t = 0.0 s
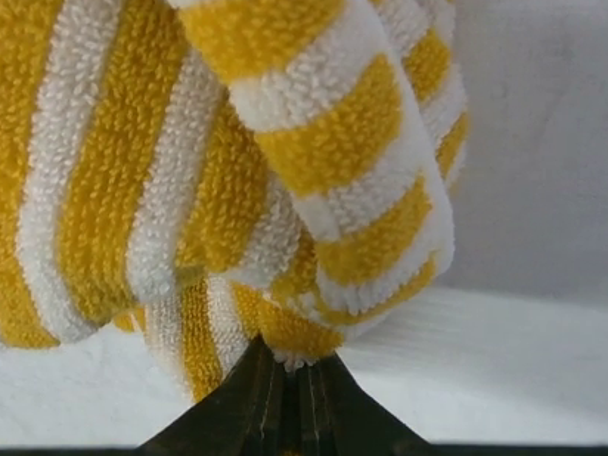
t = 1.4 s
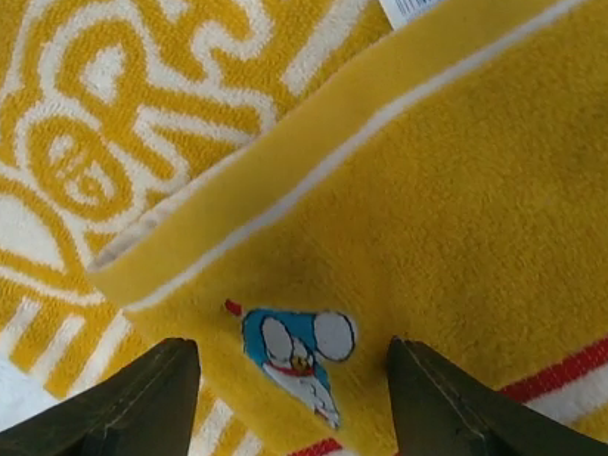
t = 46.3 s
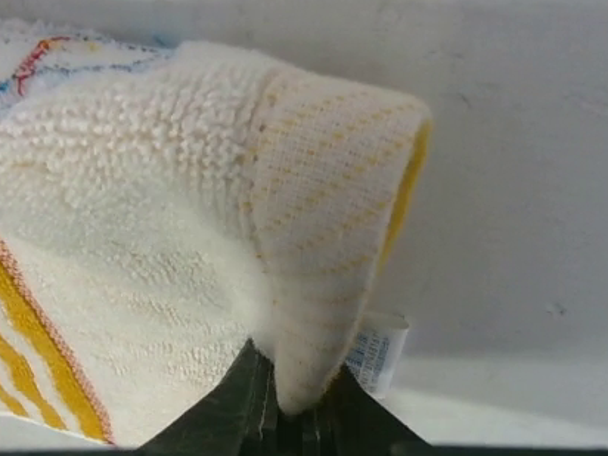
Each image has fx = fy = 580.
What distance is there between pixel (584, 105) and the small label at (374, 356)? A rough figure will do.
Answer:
Approximately 3 in
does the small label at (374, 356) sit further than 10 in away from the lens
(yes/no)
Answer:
No
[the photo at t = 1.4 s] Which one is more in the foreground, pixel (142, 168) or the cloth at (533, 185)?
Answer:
The cloth at (533, 185)
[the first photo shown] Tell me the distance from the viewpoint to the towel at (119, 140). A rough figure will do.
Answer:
Approximately 4 in
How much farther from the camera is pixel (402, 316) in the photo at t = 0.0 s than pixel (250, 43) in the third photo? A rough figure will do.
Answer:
3 in
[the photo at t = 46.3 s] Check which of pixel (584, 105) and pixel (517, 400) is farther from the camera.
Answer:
Pixel (517, 400)
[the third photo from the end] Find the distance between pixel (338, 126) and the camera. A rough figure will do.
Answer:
Approximately 3 in
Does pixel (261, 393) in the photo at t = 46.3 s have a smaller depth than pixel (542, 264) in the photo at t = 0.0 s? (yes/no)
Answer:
Yes
